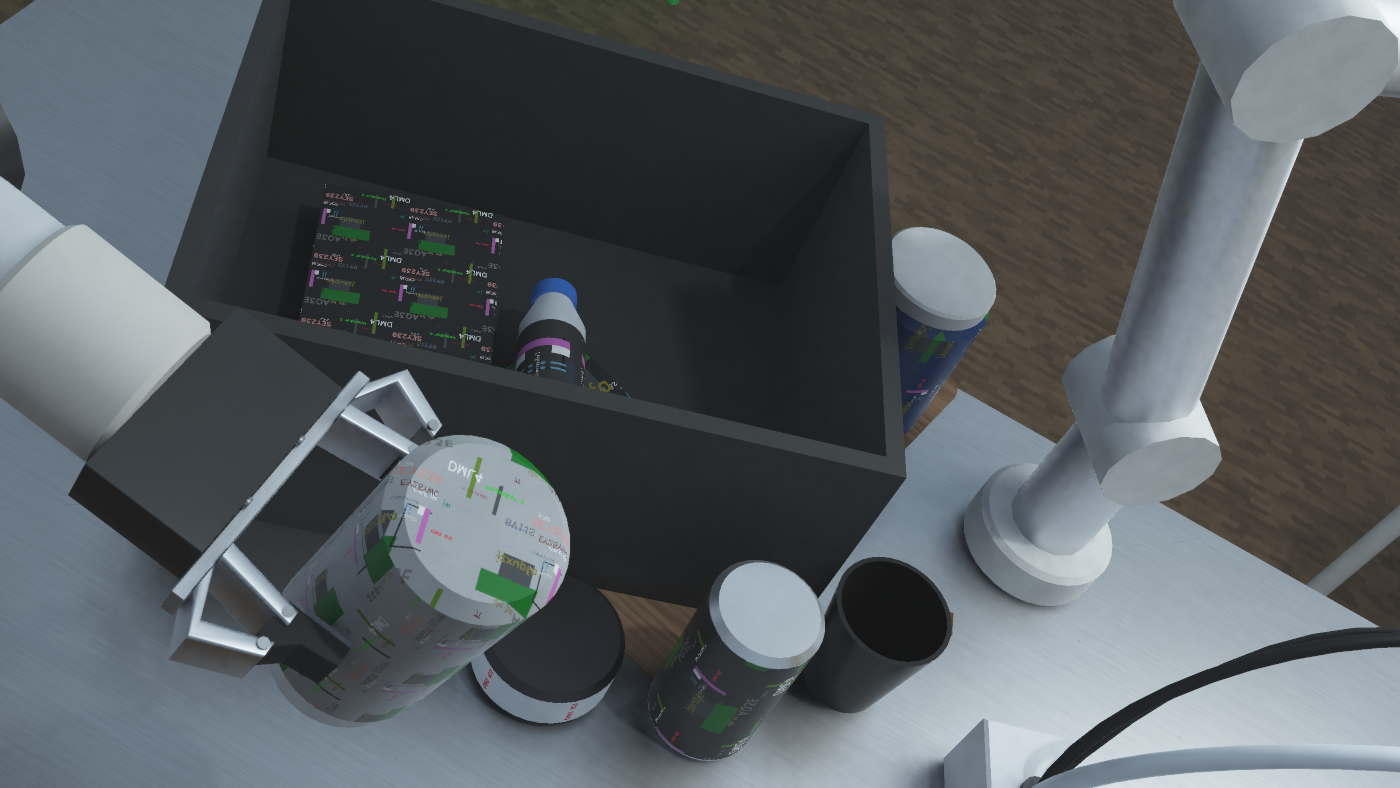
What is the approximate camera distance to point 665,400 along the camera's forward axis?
106.4 centimetres

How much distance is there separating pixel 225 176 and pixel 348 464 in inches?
6.63

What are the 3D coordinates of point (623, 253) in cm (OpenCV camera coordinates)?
(-5.5, -10.1, 113.6)

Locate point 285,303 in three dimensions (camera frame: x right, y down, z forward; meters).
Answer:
(-0.266, -0.058, 1.012)

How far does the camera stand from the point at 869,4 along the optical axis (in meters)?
2.882

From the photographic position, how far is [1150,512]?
45.33 inches

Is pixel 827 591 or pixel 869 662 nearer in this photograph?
pixel 869 662

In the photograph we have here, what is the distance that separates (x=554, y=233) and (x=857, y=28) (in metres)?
1.823

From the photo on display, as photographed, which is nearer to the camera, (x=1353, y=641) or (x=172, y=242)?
(x=1353, y=641)

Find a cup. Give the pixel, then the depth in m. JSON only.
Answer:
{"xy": [886, 625], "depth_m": 0.970}

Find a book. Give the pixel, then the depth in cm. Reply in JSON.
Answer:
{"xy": [405, 272], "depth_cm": 100.6}

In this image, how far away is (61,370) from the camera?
21.67 inches

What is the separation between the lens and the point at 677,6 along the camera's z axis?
8.842ft

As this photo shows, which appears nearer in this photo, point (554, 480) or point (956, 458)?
point (554, 480)

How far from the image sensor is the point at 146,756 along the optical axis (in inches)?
31.96

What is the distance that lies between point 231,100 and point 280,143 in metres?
0.202

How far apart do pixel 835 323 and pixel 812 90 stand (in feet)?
5.663

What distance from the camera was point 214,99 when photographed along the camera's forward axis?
1.106 m

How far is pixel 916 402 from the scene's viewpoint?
1.071 metres
